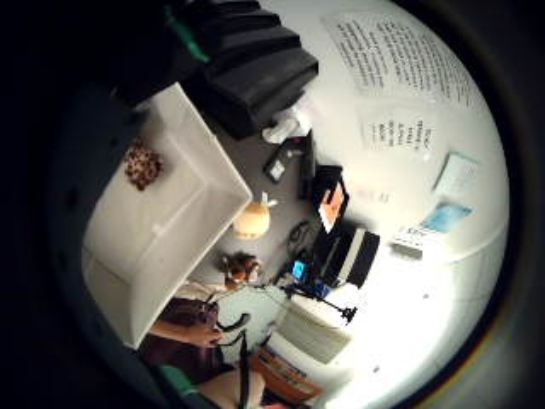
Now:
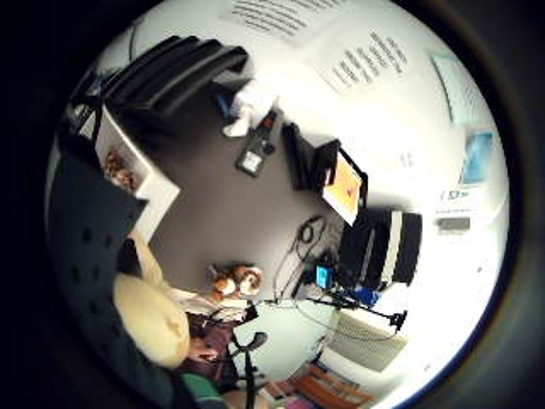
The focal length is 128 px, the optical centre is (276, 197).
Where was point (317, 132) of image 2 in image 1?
[329, 156]
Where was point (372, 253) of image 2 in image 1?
[333, 256]
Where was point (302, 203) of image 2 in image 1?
[298, 209]
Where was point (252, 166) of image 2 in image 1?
[276, 173]
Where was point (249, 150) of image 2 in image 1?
[278, 159]
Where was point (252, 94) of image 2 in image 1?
[301, 111]
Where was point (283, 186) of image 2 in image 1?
[290, 193]
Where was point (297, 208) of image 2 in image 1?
[294, 213]
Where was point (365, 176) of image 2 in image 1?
[347, 197]
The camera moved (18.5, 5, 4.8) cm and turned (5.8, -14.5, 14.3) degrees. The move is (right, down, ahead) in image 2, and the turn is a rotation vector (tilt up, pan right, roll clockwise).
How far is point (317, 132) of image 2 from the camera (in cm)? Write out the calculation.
In image 1: (329, 156)
Lens distortion: too large to triangulate
Depth by eye ~ 50.8 cm
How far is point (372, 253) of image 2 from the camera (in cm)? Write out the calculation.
In image 1: (333, 256)
Lens distortion: too large to triangulate
Depth by eye ~ 82.4 cm
